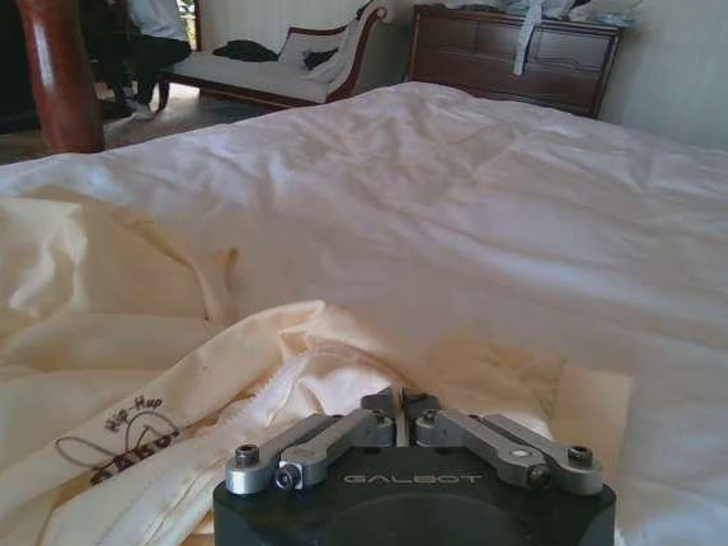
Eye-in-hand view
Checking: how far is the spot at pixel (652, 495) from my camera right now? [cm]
28.6
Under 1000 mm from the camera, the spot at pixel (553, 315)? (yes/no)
yes
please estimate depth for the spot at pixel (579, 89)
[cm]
276.1
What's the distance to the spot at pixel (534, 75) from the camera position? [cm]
284.3
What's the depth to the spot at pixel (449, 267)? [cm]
54.2
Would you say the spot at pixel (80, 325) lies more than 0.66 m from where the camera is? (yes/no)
no
